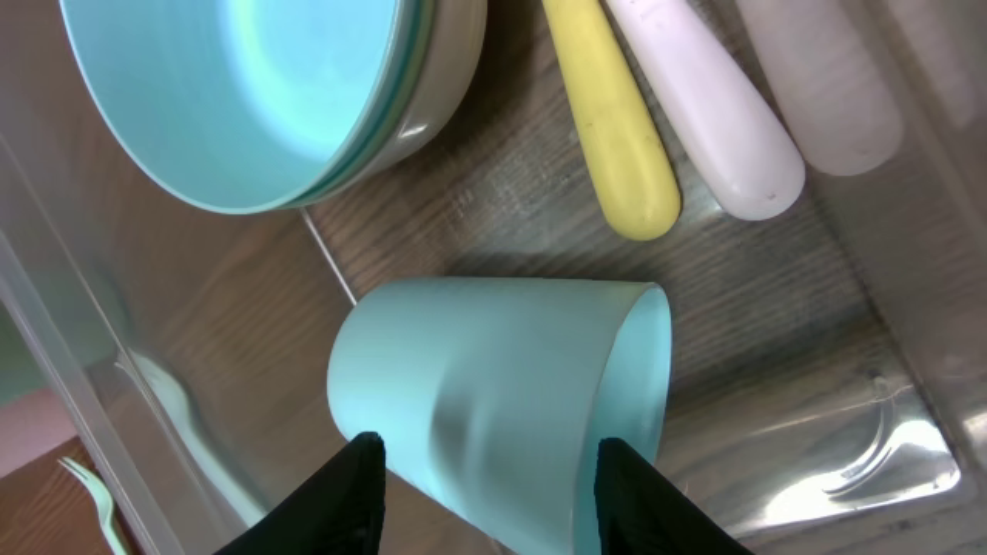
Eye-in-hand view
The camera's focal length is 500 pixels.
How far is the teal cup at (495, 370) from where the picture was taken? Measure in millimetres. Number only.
117
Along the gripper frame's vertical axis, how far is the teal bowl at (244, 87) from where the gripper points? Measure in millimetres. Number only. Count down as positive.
-55
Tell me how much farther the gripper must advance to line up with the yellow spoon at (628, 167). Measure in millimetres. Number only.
69
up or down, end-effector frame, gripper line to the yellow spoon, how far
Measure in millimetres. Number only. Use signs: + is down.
-39
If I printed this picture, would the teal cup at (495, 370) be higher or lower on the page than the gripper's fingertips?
higher
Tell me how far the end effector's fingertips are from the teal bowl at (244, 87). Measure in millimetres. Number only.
161
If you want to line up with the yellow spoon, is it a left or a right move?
right
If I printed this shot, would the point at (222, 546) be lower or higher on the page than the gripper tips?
lower
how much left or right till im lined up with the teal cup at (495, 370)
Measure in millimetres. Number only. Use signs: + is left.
-1
